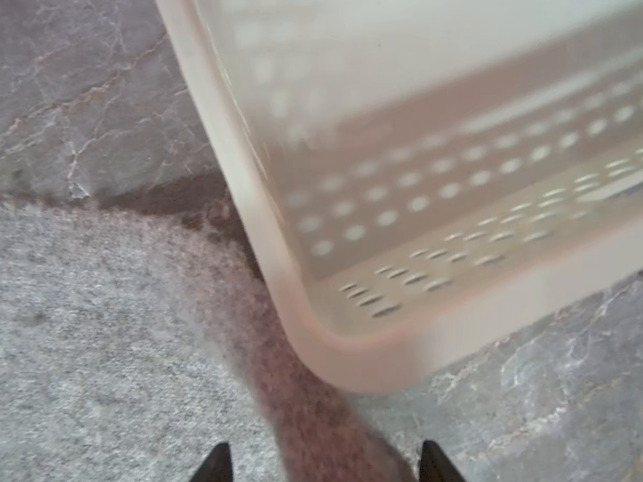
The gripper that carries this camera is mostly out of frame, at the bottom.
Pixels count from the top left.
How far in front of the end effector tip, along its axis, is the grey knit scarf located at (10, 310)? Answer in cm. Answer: 5.8
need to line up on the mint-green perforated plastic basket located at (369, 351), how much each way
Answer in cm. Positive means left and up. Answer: [-1.0, 3.9]
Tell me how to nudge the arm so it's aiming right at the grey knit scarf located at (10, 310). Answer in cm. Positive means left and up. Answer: [12.7, 0.8]
